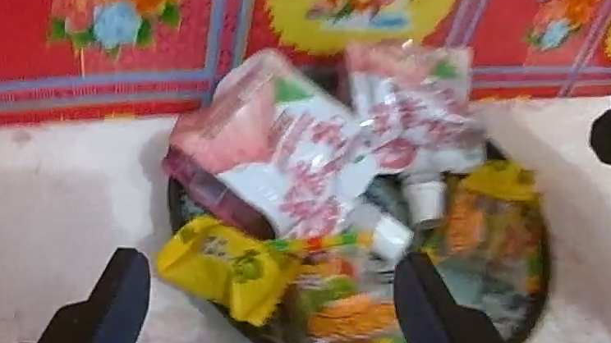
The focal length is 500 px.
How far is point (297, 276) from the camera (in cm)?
16.1
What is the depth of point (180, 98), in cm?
26.8
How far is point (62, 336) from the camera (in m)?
0.08
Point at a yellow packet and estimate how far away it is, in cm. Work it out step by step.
Pixel: (209, 259)
Edge pixels: (171, 237), (280, 299)
Size in the image = √((280 - 171)² + (299 - 237)²) = 125 px
Actual size ≈ 4.1 cm
Distance from the camera = focal length × actual size / size in the image = 500 × 4.1 / 125 = 16.4 cm
